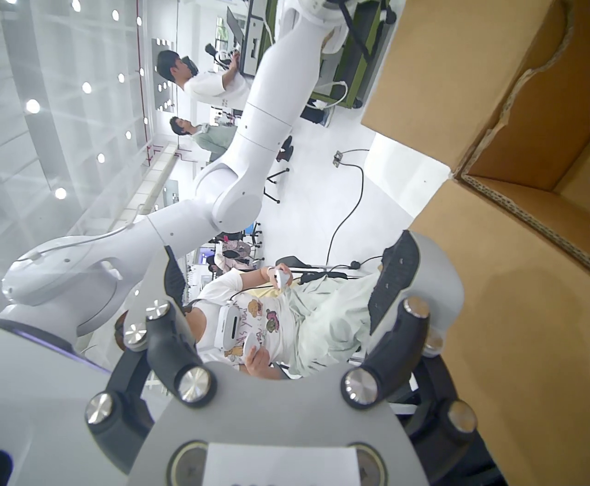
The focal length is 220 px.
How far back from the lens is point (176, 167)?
533.0 centimetres.
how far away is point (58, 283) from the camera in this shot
26.1 centimetres.
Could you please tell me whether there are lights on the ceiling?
Yes, there are.
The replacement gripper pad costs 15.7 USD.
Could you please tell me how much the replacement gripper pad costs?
The replacement gripper pad costs 15.7 USD.
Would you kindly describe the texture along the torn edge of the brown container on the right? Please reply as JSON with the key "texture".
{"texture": "corrugated"}
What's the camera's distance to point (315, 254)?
218.0 centimetres.
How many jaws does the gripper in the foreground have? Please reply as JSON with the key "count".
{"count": 2}
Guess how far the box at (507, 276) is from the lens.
14.0 centimetres.
